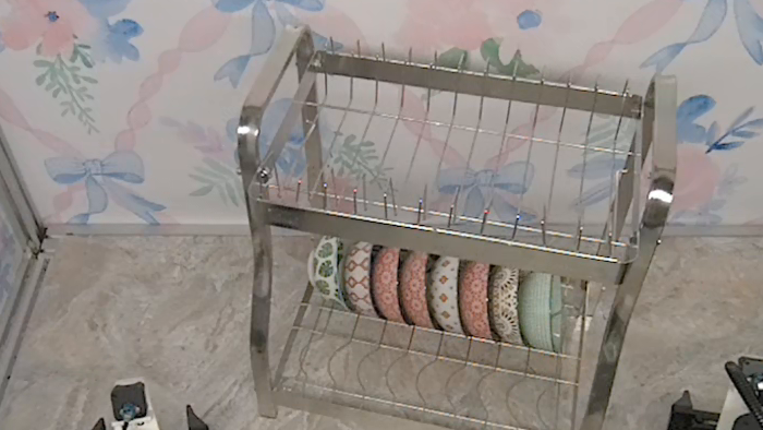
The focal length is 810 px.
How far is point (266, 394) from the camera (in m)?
0.984
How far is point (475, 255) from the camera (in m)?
0.729
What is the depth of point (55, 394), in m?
1.055
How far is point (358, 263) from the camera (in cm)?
102.4
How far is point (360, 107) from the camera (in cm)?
89.6
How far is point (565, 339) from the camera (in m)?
1.071
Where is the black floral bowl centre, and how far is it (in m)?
(385, 270), 1.019 m
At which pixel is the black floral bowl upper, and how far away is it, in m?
(473, 288), 1.001 m
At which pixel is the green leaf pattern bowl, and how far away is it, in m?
(326, 267), 1.025 m
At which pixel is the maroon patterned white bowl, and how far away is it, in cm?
(505, 279), 100.7 cm
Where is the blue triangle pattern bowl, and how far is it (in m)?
(360, 287), 1.025 m
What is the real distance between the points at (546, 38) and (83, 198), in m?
0.705
